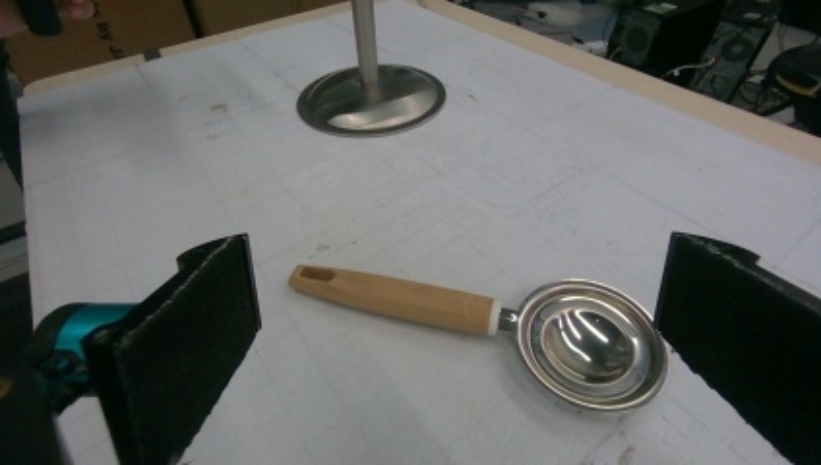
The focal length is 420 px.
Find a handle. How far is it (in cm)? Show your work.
Position in the image: (395, 295)
Edge pixels: (290, 275), (515, 323)
Size in the image = √((515 - 290)² + (323 - 275)²) = 230 px
Physical size ≈ 12.8 cm
Distance = focal length · physical size / size in the image = 420 · 12.8 / 230 = 23.4 cm
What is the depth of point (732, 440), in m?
0.173
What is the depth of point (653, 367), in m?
0.192
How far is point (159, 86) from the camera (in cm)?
46.4
